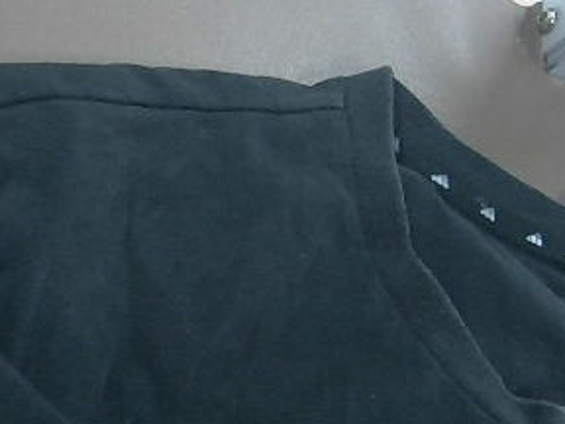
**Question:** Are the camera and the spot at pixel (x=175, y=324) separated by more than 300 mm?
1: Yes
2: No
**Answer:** 2

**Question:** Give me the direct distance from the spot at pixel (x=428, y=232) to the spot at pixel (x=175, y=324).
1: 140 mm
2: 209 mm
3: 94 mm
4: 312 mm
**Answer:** 3

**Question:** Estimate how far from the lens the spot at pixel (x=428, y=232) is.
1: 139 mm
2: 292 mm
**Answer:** 2

